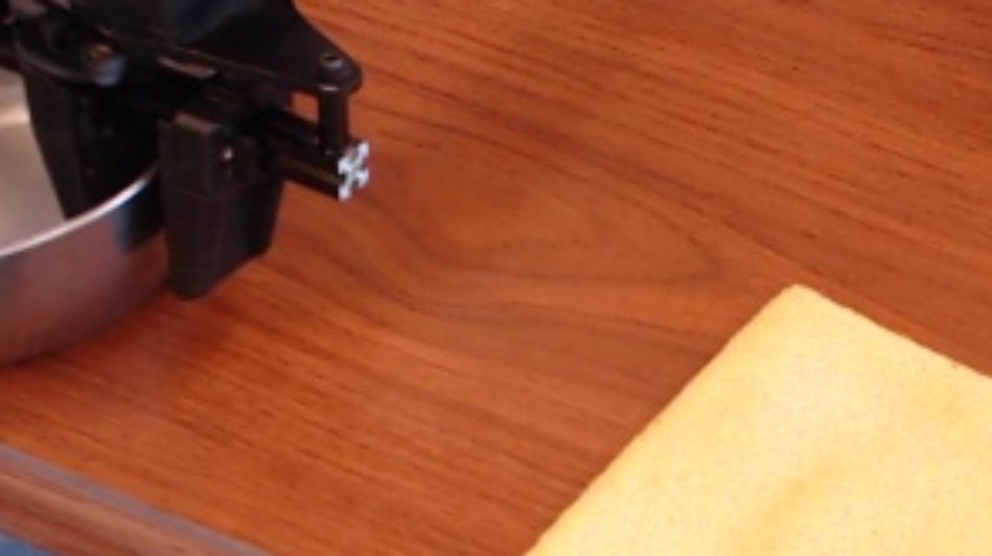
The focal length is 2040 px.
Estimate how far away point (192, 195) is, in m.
0.433
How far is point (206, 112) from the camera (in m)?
0.426
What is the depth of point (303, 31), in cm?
42.8
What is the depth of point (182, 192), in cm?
43.4
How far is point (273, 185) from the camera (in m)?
0.456
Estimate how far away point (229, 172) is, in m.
0.431
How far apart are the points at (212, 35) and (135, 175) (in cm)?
6.1
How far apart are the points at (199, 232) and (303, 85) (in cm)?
4.9
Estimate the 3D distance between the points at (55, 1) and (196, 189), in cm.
4.9
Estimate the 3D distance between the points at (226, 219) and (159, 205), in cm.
5.1
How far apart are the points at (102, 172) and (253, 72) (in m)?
0.064
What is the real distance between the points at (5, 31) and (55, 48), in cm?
1.9
